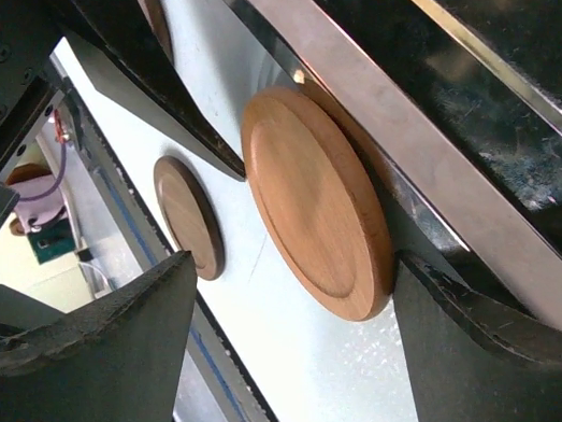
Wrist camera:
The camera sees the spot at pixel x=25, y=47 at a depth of 0.14 meters.
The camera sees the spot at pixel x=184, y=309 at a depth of 0.13 meters.
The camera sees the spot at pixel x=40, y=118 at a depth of 0.19 meters.
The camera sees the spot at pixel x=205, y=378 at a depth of 0.46 meters.
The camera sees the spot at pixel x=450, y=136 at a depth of 0.12 meters.
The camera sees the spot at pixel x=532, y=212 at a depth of 0.10 meters.
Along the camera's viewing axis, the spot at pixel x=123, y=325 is 0.09 meters out.
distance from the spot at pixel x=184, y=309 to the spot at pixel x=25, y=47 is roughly 0.10 meters
